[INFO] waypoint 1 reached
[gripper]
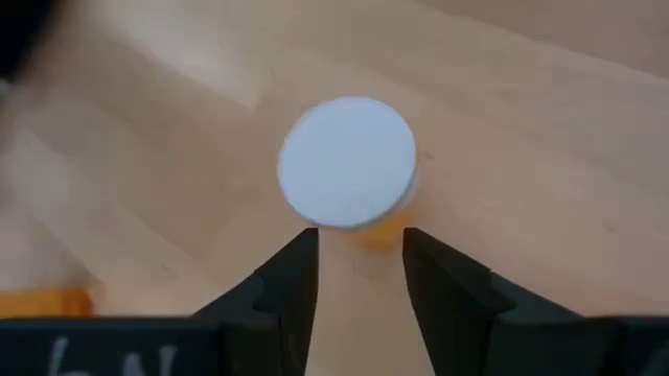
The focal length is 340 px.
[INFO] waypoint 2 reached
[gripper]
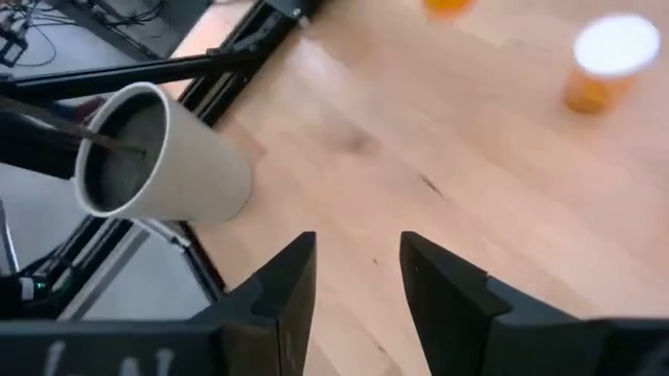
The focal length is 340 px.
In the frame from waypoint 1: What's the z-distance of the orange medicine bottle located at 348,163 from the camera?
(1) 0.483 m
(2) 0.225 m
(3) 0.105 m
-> 3
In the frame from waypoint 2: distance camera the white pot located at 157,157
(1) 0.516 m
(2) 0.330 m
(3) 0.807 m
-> 2
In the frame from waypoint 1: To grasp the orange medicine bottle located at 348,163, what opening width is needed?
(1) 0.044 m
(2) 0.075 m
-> 1
